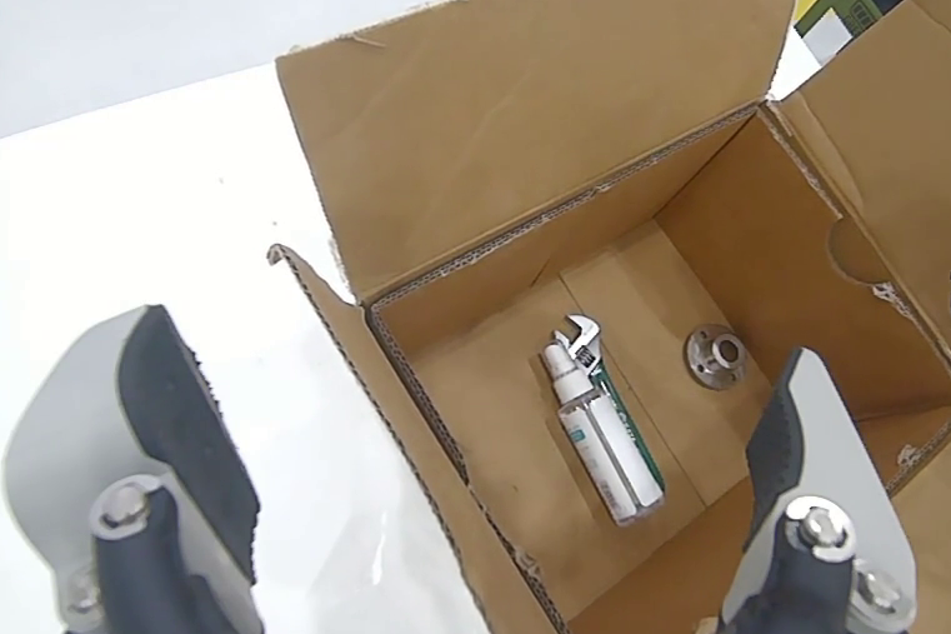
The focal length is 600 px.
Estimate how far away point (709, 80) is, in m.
0.346
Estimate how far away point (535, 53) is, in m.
0.263
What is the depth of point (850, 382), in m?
0.434
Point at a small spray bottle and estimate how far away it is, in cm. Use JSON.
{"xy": [590, 418], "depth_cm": 43.2}
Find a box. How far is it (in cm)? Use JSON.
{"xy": [540, 148], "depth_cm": 30.1}
